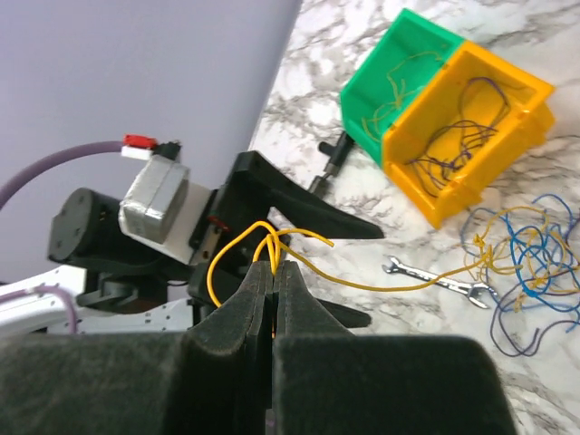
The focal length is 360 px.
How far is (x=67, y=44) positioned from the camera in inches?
24.60

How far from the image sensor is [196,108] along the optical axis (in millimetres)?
790

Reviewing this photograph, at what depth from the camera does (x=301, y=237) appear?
0.643 meters

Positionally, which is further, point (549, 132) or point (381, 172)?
point (381, 172)

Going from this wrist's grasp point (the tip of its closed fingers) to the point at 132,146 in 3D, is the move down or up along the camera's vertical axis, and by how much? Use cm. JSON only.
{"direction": "up", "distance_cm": 6.3}

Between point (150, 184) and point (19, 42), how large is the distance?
1.986ft

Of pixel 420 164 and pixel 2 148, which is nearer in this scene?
pixel 420 164

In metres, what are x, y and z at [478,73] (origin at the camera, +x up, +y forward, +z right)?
(0.174, 0.421, 0.222)

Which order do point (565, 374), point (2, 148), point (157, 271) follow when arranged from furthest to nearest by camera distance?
1. point (2, 148)
2. point (565, 374)
3. point (157, 271)

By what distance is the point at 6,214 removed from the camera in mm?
636

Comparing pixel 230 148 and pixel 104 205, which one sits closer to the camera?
pixel 104 205

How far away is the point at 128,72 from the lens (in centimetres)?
69.3

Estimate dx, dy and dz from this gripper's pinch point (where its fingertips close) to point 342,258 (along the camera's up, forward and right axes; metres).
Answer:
(-0.043, 0.416, 0.085)

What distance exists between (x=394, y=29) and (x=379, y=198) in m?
0.235

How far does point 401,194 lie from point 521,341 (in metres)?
0.232

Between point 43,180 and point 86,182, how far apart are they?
70 millimetres

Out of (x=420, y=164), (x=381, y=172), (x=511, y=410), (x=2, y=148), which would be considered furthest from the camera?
(x=2, y=148)

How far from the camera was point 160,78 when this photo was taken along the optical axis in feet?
2.397

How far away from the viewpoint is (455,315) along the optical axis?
421 millimetres

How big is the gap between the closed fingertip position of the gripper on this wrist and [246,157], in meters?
0.133

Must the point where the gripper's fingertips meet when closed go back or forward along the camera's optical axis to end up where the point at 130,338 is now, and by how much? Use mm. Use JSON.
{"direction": "back", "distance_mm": 115}

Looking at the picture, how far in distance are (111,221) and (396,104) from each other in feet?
1.477

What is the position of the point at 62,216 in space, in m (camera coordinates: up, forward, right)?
(0.003, 0.275, -0.179)

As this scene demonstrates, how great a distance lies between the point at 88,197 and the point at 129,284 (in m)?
0.076

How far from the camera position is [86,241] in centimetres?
24.2

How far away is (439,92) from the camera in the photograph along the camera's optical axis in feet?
1.391

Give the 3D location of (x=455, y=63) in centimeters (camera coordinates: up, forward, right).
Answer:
(17.8, 40.3, 18.6)
